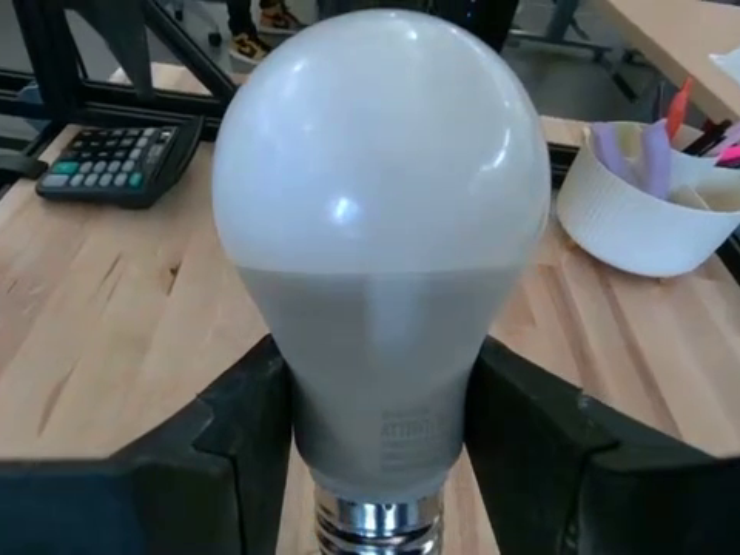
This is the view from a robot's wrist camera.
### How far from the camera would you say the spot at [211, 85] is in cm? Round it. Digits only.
55

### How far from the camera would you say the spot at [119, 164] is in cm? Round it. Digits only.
48

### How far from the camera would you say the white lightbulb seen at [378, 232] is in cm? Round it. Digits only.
7

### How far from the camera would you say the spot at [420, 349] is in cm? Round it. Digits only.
8

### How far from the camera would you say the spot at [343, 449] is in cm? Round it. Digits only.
9

